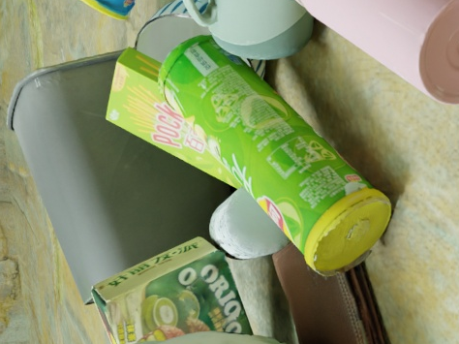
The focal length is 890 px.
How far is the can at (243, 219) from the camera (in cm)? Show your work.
Edge pixels: (222, 202), (269, 256)
True span across the view ≈ 6.0 cm
Span in pixels = √((269 - 222)² + (256 - 202)²) = 72 px
Distance from the camera = focal length · true span / span in pixels = 890 · 6.0 / 72 = 74.2 cm
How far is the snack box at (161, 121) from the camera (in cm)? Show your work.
Edge pixels: (106, 110), (239, 183)
True span across the view ≈ 13.5 cm
Span in pixels = √((239 - 106)² + (183 - 110)²) = 152 px
Distance from the camera = focal length · true span / span in pixels = 890 · 13.5 / 152 = 79.0 cm
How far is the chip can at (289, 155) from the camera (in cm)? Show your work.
Edge pixels: (171, 50), (370, 249)
True span across the view ≈ 21.2 cm
Span in pixels = √((370 - 171)² + (249 - 50)²) = 281 px
Distance from the camera = focal length · true span / span in pixels = 890 · 21.2 / 281 = 67.1 cm
